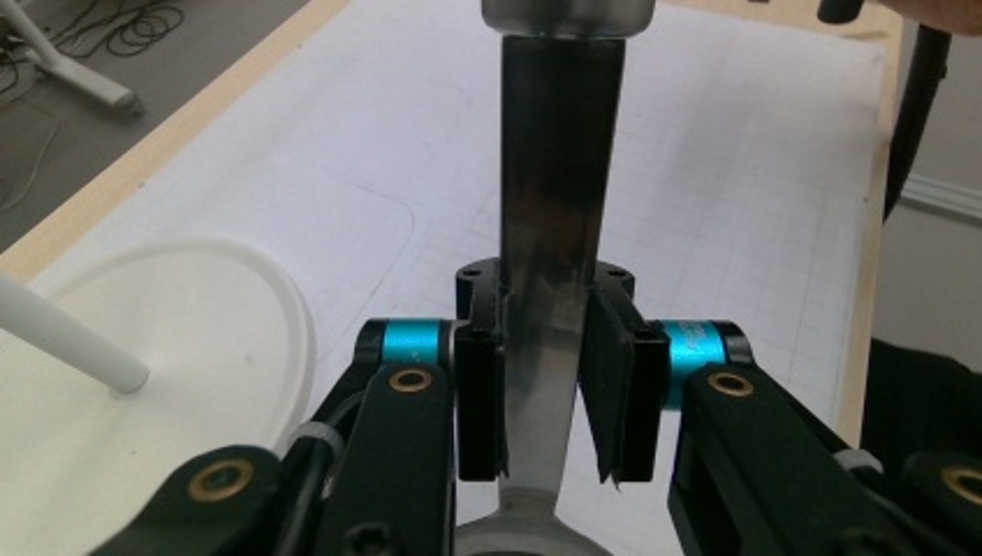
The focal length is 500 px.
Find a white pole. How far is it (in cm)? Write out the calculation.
Pixel: (35, 320)
Edges: (56, 358), (77, 322)
Apparent size = sqrt((77 - 56)**2 + (358 - 322)**2) = 42 px
True size ~ 2.0 cm
Distance from the camera = focal length * true size / apparent size = 500 * 2.0 / 42 = 23.8 cm
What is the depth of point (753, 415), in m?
0.063
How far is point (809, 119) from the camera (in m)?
0.393
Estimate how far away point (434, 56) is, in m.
0.465
